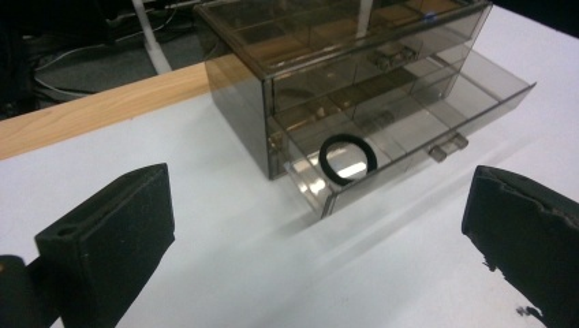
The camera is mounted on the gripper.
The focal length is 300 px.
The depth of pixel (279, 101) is 21 cm.
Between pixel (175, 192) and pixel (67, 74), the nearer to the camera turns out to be pixel (175, 192).
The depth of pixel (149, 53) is 154 cm.
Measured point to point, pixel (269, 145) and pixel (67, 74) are 173 cm apart.
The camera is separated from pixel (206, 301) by 20 cm.
